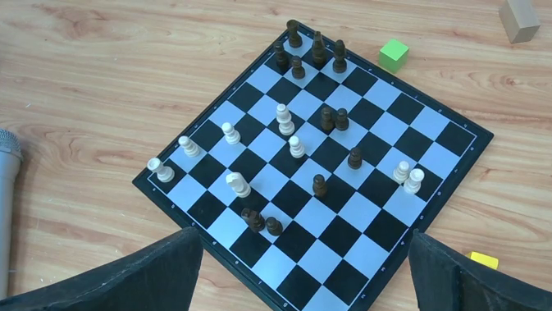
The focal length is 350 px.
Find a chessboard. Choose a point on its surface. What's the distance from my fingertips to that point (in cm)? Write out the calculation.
Where the fingertips would meet: pixel (303, 237), depth ≈ 14.9 cm
Chessboard: pixel (317, 270), depth ≈ 33.7 cm
Forward = object depth - fingertip depth = 33.7 - 14.9 = 18.8 cm
Right of the fingertips ≈ 0.6 cm
Down from the fingertips ≈ 5.4 cm
Distance = sqrt(forward^2 + right^2 + down^2) = sqrt(18.8^2 + 0.6^2 + 5.4^2) = 19.6 cm
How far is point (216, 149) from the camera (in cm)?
39.1
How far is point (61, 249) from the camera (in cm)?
38.1
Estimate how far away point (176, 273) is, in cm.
12.3
